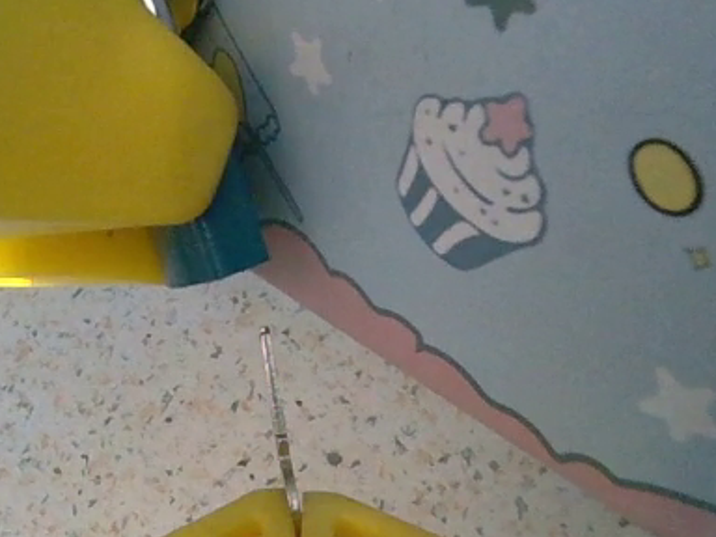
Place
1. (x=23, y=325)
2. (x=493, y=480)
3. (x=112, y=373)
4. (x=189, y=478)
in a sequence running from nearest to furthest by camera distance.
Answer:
1. (x=493, y=480)
2. (x=189, y=478)
3. (x=112, y=373)
4. (x=23, y=325)

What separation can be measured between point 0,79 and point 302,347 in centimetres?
13.4

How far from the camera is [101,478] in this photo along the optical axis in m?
0.185

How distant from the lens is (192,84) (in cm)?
7.5

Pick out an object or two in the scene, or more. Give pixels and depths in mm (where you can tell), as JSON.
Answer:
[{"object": "padlock", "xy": [222, 226], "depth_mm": 83}, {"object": "key", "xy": [276, 413]}]

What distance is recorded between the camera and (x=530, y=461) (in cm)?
15.8

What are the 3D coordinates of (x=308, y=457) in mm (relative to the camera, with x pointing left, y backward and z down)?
(12, -171, 44)

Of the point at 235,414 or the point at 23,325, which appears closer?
the point at 235,414

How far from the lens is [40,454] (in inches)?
7.66

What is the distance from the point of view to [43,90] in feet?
0.204

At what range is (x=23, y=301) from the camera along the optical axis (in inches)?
9.00

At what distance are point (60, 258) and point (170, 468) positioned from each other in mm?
105

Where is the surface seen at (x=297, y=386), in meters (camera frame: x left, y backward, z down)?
(0.015, -0.182, 0.029)

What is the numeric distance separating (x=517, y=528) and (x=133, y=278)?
9.7 centimetres

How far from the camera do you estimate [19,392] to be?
20.9 centimetres

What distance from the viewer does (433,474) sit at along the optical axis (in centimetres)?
16.1

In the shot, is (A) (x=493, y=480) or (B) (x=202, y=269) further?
(A) (x=493, y=480)

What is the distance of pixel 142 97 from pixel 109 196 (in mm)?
10
